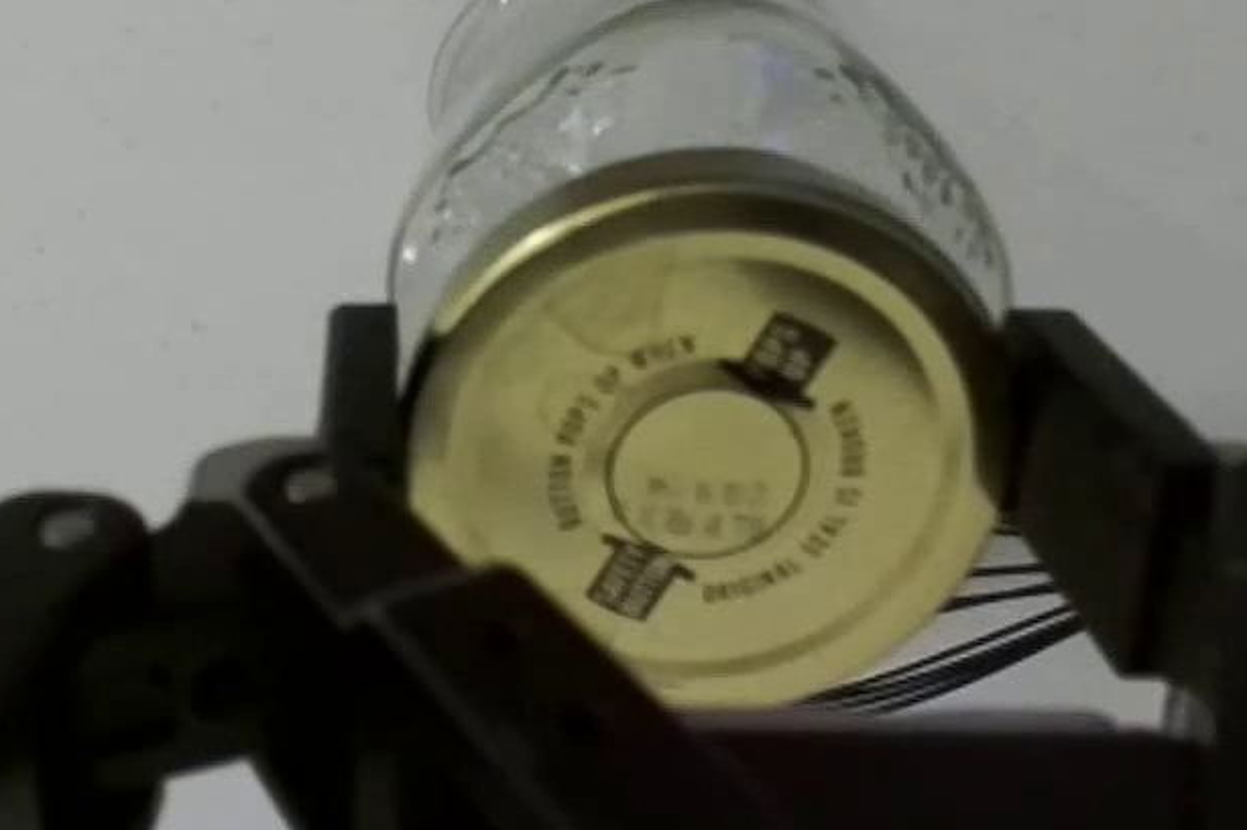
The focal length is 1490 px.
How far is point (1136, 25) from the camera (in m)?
0.325
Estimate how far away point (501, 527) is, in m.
0.163
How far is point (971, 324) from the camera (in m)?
0.155
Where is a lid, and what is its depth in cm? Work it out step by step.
Location: (702, 391)
Edge pixels: (481, 255), (960, 581)
Size in the image = √((960 − 481)² + (581 − 255)²) = 579 px
Physical size ≈ 6.3 cm
Depth = focal length × physical size / size in the image = 1490 × 6.3 / 579 = 16.2 cm
